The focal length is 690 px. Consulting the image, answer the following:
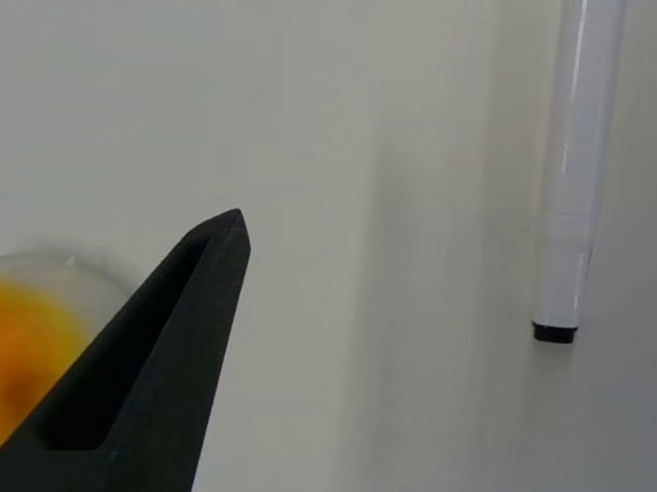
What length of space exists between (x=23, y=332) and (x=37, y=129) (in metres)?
0.069

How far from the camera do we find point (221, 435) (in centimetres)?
24.0

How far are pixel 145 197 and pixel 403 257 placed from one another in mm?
85

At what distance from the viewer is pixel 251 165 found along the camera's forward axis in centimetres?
21.9

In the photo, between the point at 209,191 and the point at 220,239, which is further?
the point at 209,191

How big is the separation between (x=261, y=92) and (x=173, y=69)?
0.094 ft

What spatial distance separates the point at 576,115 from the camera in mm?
174

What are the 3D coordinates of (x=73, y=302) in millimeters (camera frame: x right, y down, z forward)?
(-71, 17, 213)

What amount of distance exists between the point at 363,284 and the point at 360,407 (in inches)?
1.61

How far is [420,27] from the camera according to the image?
7.67 inches

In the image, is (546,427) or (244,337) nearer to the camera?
(546,427)

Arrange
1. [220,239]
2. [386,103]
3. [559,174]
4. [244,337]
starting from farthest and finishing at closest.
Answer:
[244,337]
[386,103]
[559,174]
[220,239]

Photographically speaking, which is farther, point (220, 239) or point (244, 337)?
point (244, 337)

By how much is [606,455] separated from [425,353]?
0.065 m

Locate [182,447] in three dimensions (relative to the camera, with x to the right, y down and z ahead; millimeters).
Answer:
(-19, 27, 95)

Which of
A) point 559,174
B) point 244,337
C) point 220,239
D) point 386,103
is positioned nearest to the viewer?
point 220,239

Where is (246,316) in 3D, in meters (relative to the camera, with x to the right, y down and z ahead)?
(-0.025, 0.023, 0.229)

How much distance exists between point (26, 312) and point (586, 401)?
0.537 ft

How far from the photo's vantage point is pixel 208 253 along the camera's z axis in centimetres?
11.1

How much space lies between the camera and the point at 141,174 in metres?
0.231

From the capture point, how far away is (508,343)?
7.96 inches

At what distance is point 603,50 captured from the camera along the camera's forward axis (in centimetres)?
17.0

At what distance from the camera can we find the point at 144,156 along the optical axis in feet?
0.754
